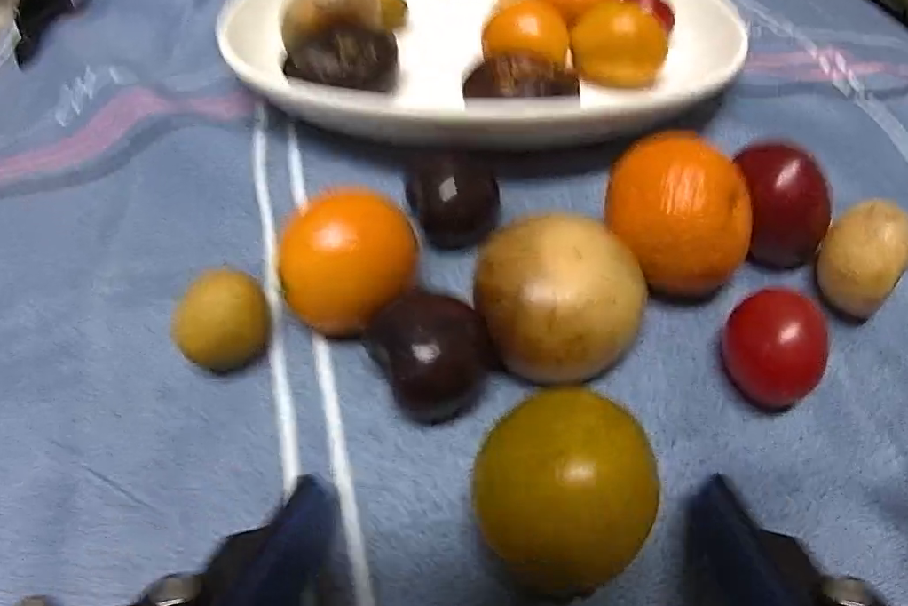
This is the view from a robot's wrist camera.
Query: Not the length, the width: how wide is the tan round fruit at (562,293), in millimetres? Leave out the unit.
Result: 41
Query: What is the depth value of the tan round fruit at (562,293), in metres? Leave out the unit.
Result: 0.125
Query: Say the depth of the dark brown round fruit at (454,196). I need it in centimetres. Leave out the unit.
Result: 15.5
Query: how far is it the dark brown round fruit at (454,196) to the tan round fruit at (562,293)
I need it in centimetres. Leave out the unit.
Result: 5.1
